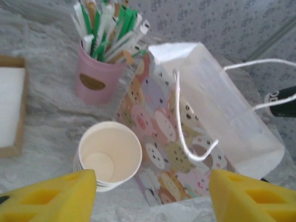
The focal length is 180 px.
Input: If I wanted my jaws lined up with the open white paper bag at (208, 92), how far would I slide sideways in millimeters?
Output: My estimate is 99 millimeters to the right.
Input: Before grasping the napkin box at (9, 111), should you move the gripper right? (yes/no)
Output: no
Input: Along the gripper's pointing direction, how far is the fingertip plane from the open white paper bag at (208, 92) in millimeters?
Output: Around 238 millimeters forward.
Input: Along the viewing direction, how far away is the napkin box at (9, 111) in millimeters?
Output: Around 342 millimeters.
